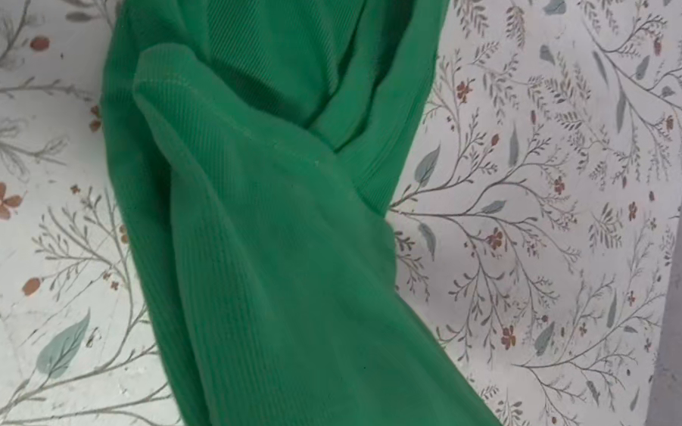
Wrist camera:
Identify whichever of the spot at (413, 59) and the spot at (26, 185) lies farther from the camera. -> The spot at (413, 59)
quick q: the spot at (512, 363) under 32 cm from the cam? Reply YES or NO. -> NO
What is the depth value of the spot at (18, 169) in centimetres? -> 19.1 cm
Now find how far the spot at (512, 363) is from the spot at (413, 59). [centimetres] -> 23.1 cm
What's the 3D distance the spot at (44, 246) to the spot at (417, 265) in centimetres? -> 22.5 cm
